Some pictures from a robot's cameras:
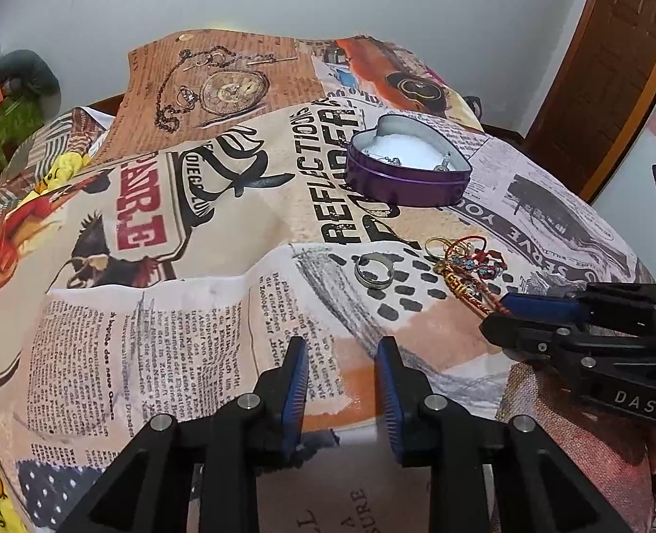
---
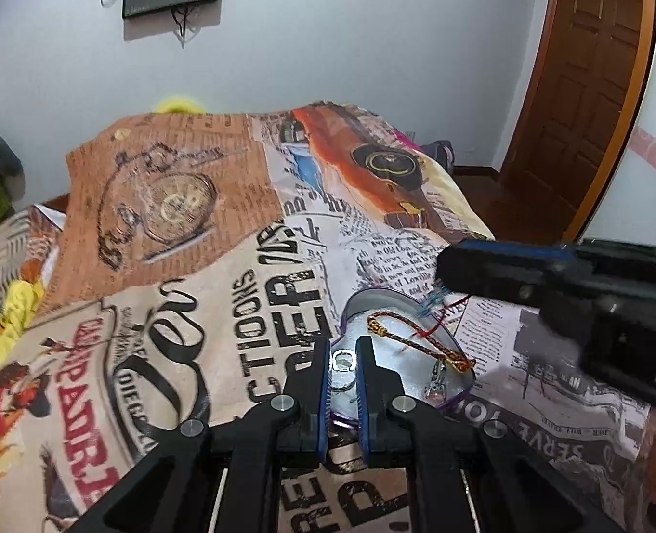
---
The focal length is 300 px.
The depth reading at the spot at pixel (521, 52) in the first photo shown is 1.201 m.
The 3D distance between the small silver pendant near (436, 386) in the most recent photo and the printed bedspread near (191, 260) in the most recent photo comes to 0.328 m.
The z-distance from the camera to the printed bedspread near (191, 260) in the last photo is 0.361 m.
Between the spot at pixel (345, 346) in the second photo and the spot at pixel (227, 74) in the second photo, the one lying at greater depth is the spot at pixel (227, 74) in the second photo.
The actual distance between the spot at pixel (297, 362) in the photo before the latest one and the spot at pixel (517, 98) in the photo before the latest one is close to 2.300 m.
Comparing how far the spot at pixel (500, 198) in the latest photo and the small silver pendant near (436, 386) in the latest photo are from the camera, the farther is the spot at pixel (500, 198) in the latest photo.
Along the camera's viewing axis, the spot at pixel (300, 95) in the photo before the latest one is 0.439 m out.
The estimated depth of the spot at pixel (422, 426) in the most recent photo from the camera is 0.067 m.
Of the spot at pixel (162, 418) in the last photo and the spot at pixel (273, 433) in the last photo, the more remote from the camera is the spot at pixel (162, 418) in the last photo.
